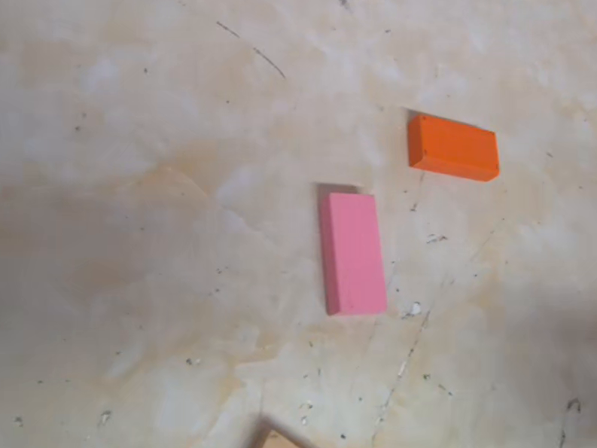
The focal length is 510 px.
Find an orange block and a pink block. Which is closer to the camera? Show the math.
Orange block: pixel (450, 147), depth ≈ 31.5 cm
Pink block: pixel (349, 213), depth ≈ 27.4 cm
Comparison: 27.4 < 31.5
Answer: pink block
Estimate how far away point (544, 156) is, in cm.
37.4
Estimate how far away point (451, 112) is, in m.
0.344
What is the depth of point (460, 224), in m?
0.323
